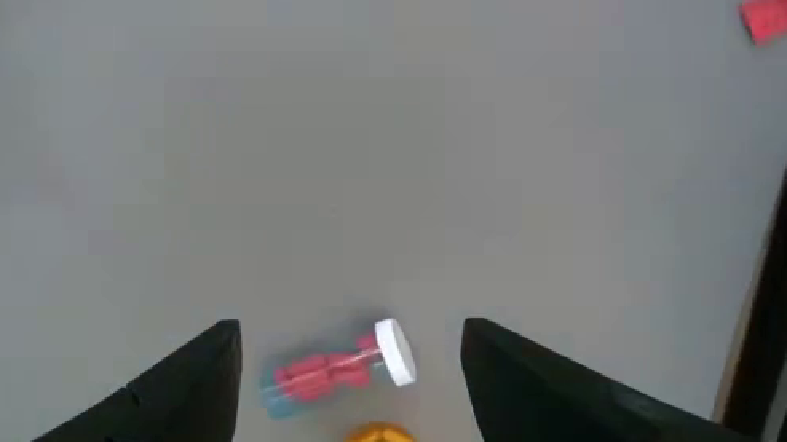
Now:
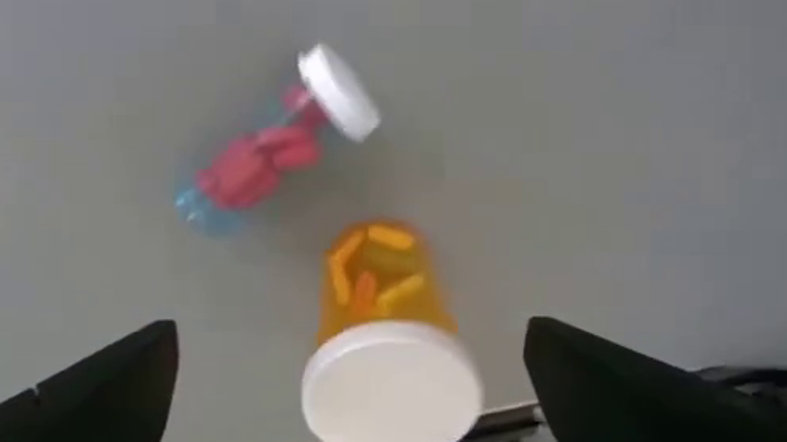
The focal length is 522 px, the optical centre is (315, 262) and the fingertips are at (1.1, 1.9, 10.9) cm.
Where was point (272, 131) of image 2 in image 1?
[341, 361]
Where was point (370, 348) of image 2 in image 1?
out of view
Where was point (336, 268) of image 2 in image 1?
out of view
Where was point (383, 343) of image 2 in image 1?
out of view
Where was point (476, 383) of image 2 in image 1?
out of view
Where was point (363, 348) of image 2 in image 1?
out of view
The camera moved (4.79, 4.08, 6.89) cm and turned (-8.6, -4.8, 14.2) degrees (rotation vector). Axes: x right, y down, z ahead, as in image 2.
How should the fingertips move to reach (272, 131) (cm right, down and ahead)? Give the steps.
In image 1: (341, 361)
Lens distortion: small
Without the rotation = (341, 361) rotated by (8.6, 4.8, -14.2) degrees = (398, 268)
Shift in y = 268 - 131 = 137 px
Pixels from centre = 268 - 262 = 6 px
Depth = (focal length * move down - pixels from centre * move ahead) / shift = (522 * 4.08 - 6 * 6.89) / 137 = (2129.76 - 41.34) / 137 = 2088.42 / 137 = 15.2 cm
Right of the camera = (x - centre x) * depth / focal length = (272 - 315) * 15.2 / 522 = -1.3 cm
Down from the camera = (y - centre y) * depth / focal length = (131 - 262) * 15.2 / 522 = -3.8 cm
From the fingertips = (right, down, depth) - fingertips = (-1.3, -3.8, 15.2) - (1.1, 1.9, 10.9) = (-2.4, -5.7, 4.3) cm
Between the fingers? no
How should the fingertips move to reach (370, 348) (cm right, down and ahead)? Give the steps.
In image 1: out of view, so can't triangulate
Depth: about 12.0 cm
Right of the camera = (x - centre x) * depth / focal length = (370 - 315) * 12.0 / 522 = 1.3 cm
Down from the camera = (y - centre y) * depth / focal length = (348 - 262) * 12.0 / 522 = 2.0 cm
From the fingertips = (right, down, depth) - fingertips = (1.3, 2.0, 12.0) - (1.1, 1.9, 10.9) = (0.2, 0.1, 1.1) cm
Between the fingers? maybe
